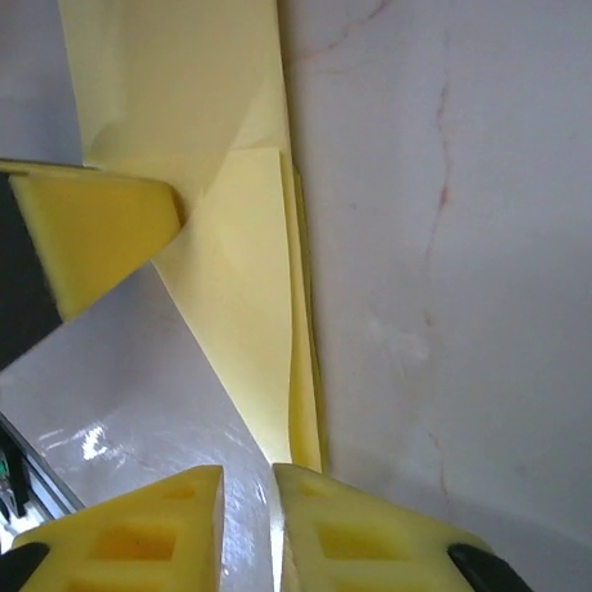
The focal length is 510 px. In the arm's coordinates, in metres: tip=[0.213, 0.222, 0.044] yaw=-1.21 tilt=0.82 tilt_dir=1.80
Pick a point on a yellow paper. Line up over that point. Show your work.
Yellow paper: pixel (179, 80)
Going straight down, the gripper lands at: (356, 420)
Gap right in the picture ≈ -0.061 m
Gap up in the picture ≈ 0.073 m
Picture right, in the arm's axes = (cos(yaw), sin(yaw)) = (cos(-1.21), sin(-1.21)) = (0.353, -0.936)
Picture up, in the arm's axes = (-sin(yaw), cos(yaw)) = (0.936, 0.353)
Move = gap right × picture right + gap up × picture up = -0.061 × (0.353, -0.936) + 0.073 × (0.936, 0.353) = (0.047, 0.083) m
New position = tip + move = (0.213, 0.222) + (0.047, 0.083) = (0.260, 0.305) m
Distance to move = √(0.047² + 0.083²) = 0.095 m
Already lined up (within 0.02 m)? 0.095 ≥ 0.02, so no
